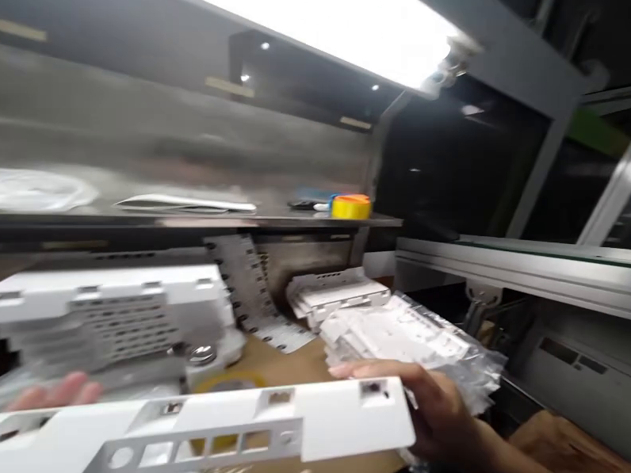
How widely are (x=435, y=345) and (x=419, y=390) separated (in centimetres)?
28.6

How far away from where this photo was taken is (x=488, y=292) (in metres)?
0.567

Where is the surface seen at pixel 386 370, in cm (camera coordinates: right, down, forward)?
(5.3, 13.3, 17.4)

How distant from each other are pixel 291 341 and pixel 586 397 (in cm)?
118.9

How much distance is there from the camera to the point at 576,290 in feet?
1.279

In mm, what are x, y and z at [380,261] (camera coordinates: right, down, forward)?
(270, 139, 986)

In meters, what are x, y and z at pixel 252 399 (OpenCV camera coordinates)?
(-0.038, 0.135, 0.166)

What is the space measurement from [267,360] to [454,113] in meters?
1.616

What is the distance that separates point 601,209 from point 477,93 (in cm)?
94.9

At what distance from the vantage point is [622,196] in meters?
0.540

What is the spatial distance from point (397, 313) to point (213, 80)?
70.5 centimetres

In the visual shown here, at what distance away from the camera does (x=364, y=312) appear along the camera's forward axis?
0.521 meters

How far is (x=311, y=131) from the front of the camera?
62.9 centimetres

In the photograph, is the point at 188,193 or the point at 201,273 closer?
the point at 201,273

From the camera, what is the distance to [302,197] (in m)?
0.687

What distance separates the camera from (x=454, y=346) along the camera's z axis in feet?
1.258

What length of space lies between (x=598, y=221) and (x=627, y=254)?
0.155 meters

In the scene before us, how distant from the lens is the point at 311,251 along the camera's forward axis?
76.6 cm

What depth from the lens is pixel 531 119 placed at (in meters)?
0.959
